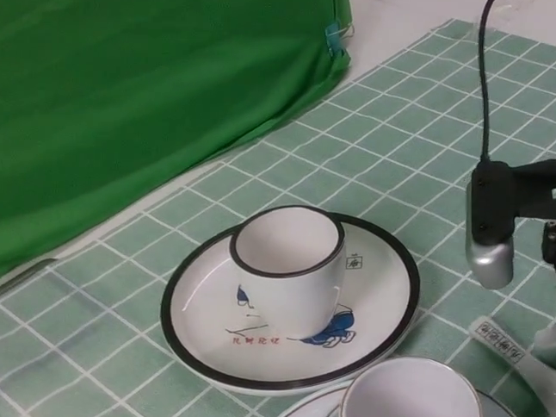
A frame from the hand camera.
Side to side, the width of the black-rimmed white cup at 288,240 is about 6.8cm.
